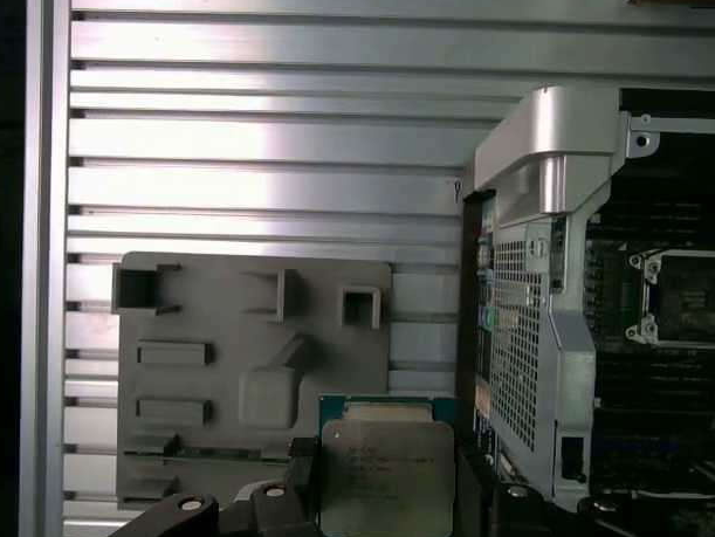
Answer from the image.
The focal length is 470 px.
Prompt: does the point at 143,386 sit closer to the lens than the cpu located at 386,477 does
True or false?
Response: false

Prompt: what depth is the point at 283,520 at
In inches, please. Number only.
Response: 3.7

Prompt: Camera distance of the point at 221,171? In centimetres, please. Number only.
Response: 38.0

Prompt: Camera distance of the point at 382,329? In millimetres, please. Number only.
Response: 374

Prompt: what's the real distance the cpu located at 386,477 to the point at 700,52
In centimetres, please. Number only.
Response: 42.7

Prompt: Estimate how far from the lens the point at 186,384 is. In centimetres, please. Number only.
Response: 37.4

